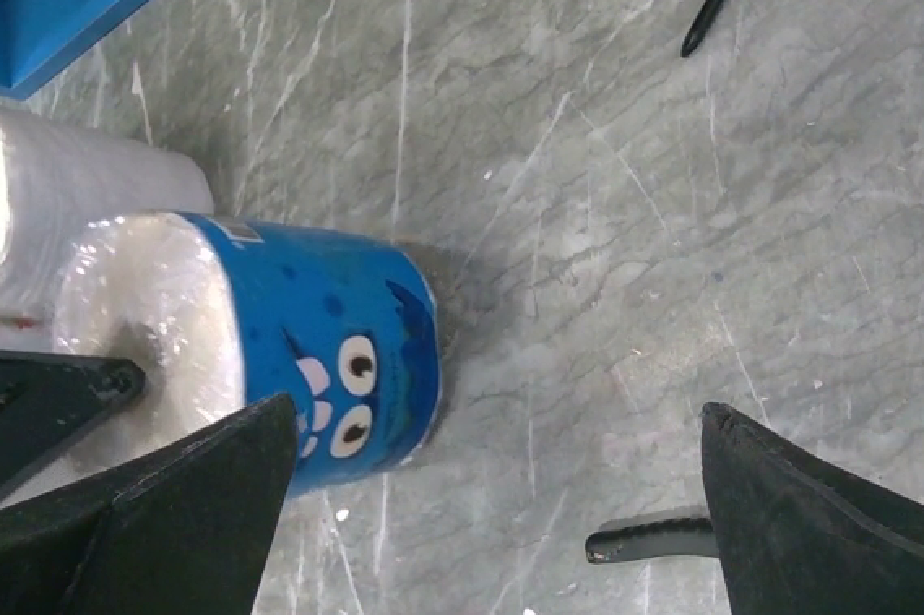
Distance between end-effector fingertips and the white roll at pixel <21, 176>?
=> Close to 27.6 cm.
